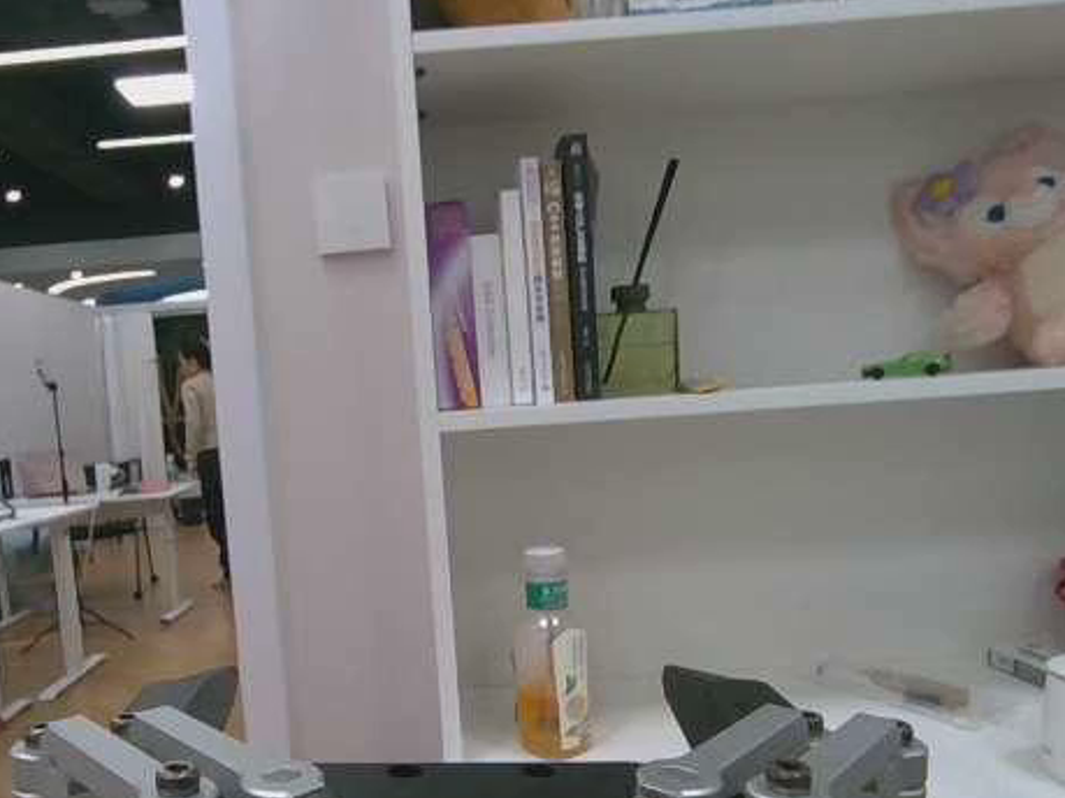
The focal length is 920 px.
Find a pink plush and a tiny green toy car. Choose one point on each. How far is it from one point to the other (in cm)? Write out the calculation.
Pink plush: at (1012, 223), depth ≈ 96.0 cm
Tiny green toy car: at (924, 363), depth ≈ 89.8 cm
Difference in the image plane ≈ 20.3 cm
Depth difference = 96.0 - 89.8 = 6.2 cm
Distance = √(difference in the image plane² + depth difference²) = √(20.3² + 6.2²) = 21.2 cm
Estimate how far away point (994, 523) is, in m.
1.084
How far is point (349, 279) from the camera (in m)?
1.082
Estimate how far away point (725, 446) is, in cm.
108.3
